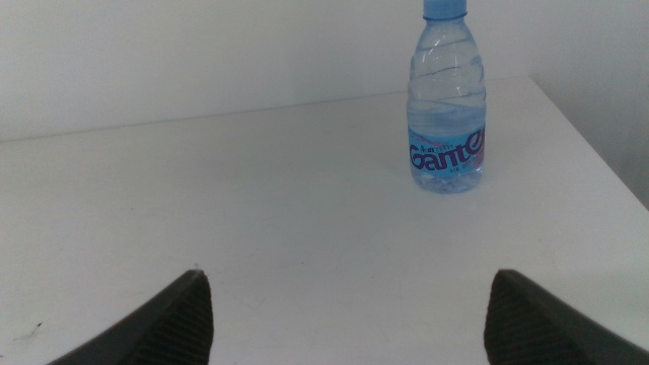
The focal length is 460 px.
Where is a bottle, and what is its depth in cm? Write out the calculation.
Pixel: (447, 106)
Opposite edges: (409, 96), (485, 96)
Apparent size = 485 - 409 = 76 px
Actual size ≈ 6.1 cm
Depth = focal length · actual size / apparent size = 460 · 6.1 / 76 = 36.9 cm
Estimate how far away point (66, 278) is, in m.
0.39
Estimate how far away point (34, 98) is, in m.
0.64
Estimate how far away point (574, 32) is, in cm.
56.9
